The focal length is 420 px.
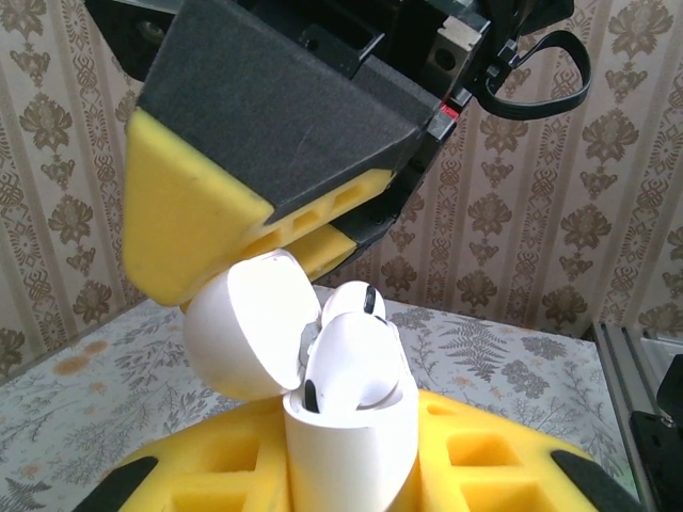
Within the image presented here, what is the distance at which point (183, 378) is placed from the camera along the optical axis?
52.8 cm

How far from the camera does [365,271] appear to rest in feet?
2.617

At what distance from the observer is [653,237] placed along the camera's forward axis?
1.949 ft

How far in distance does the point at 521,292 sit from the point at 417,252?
186 mm

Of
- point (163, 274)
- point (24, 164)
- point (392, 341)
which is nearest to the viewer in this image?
point (392, 341)

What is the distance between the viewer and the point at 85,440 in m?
0.436

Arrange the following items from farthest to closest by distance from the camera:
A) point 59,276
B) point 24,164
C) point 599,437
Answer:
point 59,276 → point 24,164 → point 599,437

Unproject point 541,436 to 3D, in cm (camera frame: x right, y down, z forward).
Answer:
(3.1, 2.9, 6.5)

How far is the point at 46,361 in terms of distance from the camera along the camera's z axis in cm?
55.2

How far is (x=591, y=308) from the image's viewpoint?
665mm

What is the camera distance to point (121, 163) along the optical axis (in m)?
0.660

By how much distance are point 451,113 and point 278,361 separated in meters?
0.093

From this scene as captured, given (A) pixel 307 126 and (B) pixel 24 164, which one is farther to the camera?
(B) pixel 24 164

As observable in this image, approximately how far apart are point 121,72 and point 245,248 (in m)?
0.695

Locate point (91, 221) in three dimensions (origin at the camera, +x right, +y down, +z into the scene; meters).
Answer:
(-0.387, -0.054, 0.629)

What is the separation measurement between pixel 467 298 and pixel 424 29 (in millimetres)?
678

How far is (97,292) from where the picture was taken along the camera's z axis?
25.94 inches

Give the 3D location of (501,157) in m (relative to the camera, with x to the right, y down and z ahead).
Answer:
(0.238, -0.152, 0.633)

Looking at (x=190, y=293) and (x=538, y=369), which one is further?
(x=538, y=369)

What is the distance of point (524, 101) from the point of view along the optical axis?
1.965 ft

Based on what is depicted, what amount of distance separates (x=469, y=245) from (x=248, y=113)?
66.2cm

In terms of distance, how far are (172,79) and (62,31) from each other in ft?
2.068

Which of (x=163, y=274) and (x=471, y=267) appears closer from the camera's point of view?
(x=163, y=274)
